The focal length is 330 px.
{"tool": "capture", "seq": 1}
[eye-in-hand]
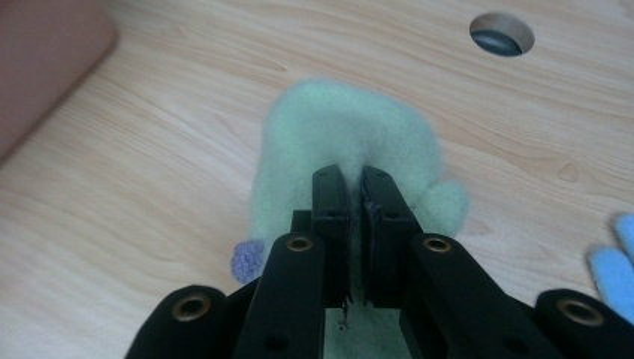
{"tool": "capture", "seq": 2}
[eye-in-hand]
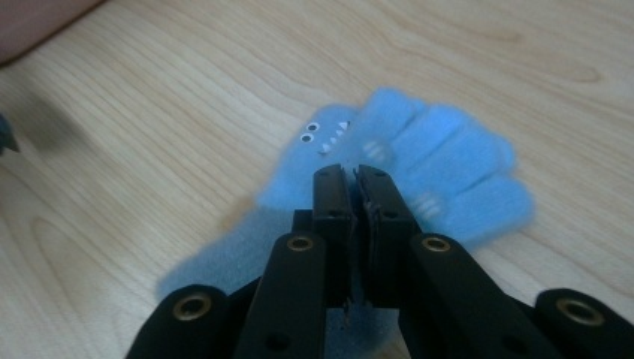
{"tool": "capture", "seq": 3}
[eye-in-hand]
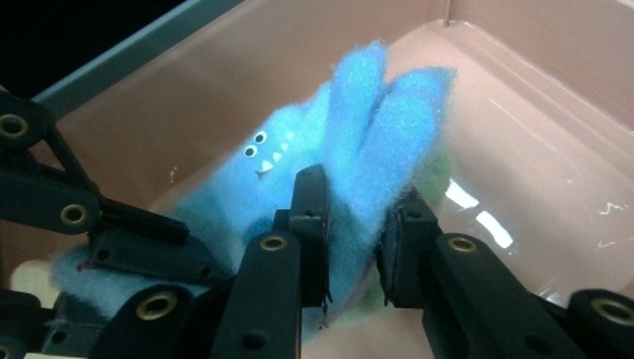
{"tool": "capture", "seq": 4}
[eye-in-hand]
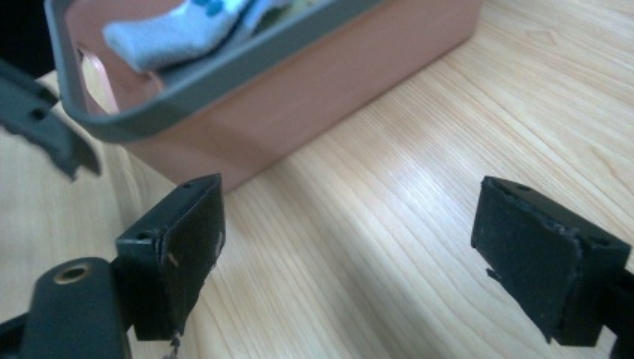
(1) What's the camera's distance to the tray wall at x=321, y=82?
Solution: 18.4 centimetres
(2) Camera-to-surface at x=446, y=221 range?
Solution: 17.2 centimetres
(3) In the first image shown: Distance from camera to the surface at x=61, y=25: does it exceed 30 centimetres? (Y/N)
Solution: N
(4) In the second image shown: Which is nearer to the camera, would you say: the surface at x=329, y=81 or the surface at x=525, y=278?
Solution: the surface at x=525, y=278
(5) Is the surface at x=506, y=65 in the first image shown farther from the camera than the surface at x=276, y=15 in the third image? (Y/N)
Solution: Y
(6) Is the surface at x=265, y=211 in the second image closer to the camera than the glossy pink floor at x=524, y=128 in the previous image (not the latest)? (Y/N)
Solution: Y
